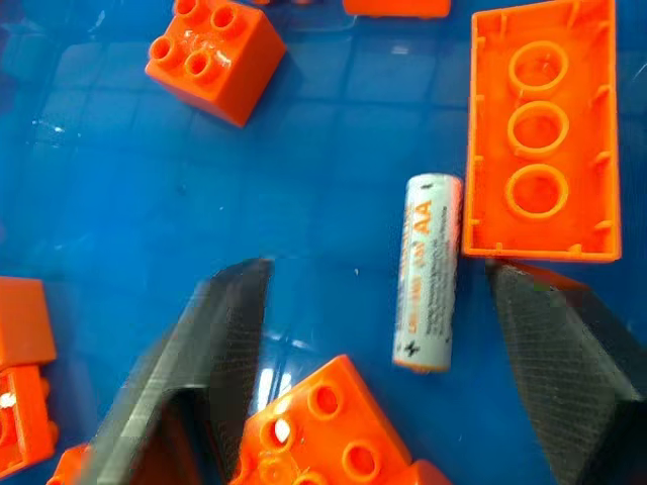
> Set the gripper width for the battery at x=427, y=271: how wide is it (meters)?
approx. 0.014 m
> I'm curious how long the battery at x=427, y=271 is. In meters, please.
approx. 0.050 m
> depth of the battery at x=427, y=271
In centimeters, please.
approx. 9.9 cm
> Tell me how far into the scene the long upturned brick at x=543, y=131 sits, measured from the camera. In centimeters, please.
approx. 9.3 cm
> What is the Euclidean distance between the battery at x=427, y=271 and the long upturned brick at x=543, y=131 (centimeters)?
approx. 4.2 cm
